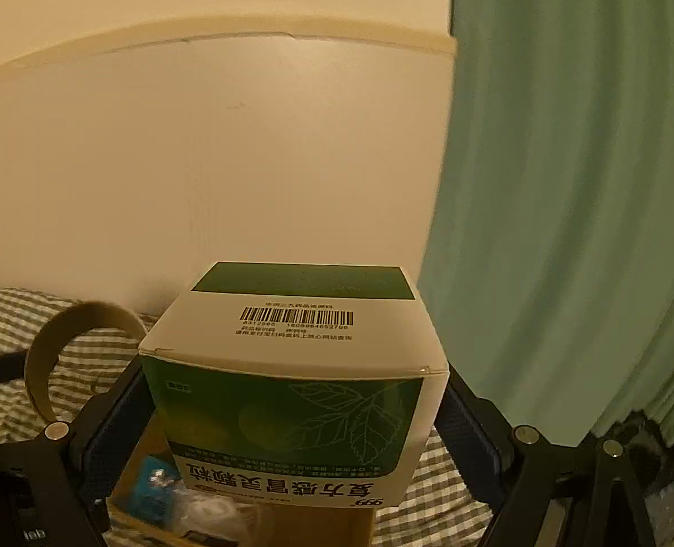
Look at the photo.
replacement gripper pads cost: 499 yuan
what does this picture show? a gripper is holding a green and white carton with chinese writing above an open box on checkered fabric.
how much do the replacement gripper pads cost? the replacement gripper pads cost 499 yuan.
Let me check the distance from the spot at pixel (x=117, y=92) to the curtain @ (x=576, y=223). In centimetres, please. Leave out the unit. 70.9
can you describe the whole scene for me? two dark gripper fingers hold a printed carton over an open cardboard box with some plastic-wrapped stuff inside. there's checkered fabric underneath and a roll of tape off to the left. behind it all are a pale panel and a hanging green-blue curtain.
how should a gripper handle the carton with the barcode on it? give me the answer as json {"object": "green and white carton", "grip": "hold it by two opposite sides", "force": "light, so the cardboard doesn't get crushed", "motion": "move slowly and set it down flat"}
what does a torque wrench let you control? how tightly a bolt is turned
